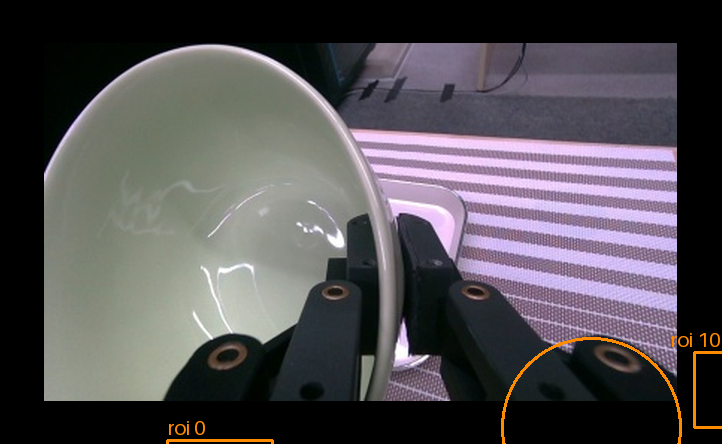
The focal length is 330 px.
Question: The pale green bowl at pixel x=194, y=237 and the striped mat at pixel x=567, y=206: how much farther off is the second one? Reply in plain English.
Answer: Looks like 8.1 centimeters.

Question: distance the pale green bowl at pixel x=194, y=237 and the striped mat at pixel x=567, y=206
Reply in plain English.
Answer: Estimated: 26.7 centimeters.

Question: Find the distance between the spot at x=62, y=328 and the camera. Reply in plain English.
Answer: About 13.4 centimeters from the camera.

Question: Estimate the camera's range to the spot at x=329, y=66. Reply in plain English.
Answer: 144.4 centimeters.

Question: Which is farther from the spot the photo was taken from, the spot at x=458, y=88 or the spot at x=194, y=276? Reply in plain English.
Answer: The spot at x=458, y=88.

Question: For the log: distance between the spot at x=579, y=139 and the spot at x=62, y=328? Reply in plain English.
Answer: Around 146.0 centimeters.

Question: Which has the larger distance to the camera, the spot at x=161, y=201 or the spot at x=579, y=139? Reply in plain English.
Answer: The spot at x=579, y=139 lies farther out.

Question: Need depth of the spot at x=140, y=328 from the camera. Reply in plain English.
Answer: The depth is 16.3 centimeters.

